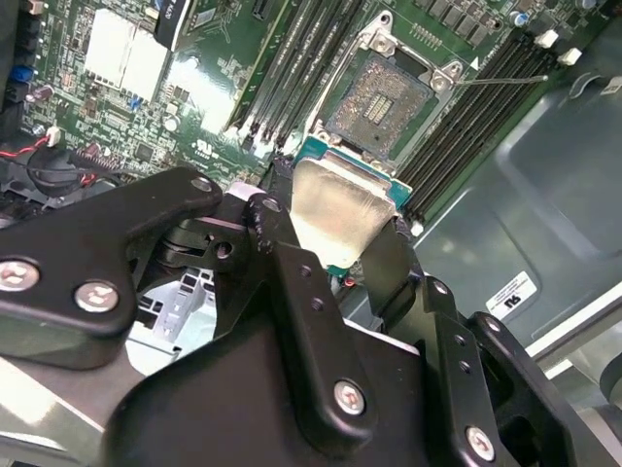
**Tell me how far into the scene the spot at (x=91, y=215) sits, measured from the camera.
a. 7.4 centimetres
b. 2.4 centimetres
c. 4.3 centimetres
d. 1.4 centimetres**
a

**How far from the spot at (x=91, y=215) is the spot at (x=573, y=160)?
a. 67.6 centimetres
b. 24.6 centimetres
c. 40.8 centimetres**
b

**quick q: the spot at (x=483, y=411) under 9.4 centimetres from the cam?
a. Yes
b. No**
a

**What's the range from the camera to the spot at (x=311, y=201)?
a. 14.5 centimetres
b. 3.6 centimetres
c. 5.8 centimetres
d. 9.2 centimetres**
a

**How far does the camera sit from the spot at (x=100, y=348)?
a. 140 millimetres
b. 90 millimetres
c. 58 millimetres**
c

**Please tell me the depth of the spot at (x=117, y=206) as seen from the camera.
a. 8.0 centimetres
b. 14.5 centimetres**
a

